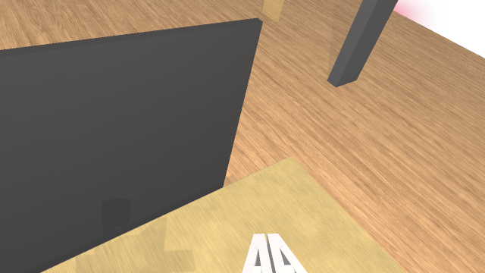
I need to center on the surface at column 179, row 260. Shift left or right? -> left
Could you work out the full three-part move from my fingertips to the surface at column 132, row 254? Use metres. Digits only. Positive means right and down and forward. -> [-0.175, 0.223, 0.341]
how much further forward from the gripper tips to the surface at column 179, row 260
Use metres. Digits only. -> 0.344
